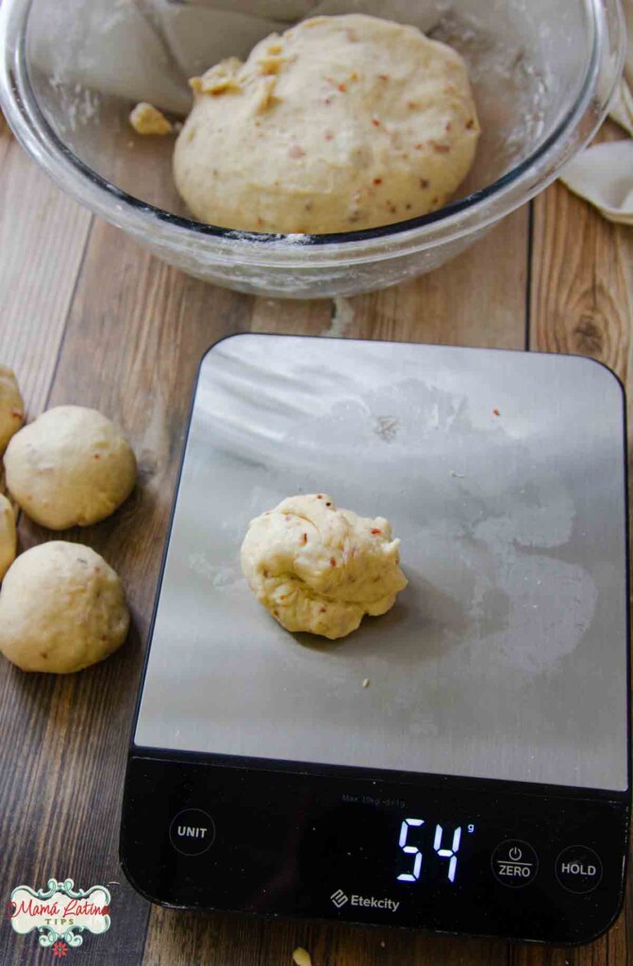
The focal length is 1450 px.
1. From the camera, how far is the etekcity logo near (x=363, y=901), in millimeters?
Maybe 510 mm.
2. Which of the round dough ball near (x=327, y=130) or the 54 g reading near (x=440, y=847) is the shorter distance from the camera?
The 54 g reading, I think.
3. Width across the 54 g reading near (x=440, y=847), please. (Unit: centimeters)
Probably around 2.6 cm.
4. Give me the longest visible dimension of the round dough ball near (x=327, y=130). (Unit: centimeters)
I make the round dough ball near (x=327, y=130) about 13.5 cm.
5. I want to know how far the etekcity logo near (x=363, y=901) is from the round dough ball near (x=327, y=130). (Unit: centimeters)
About 32.4 cm.
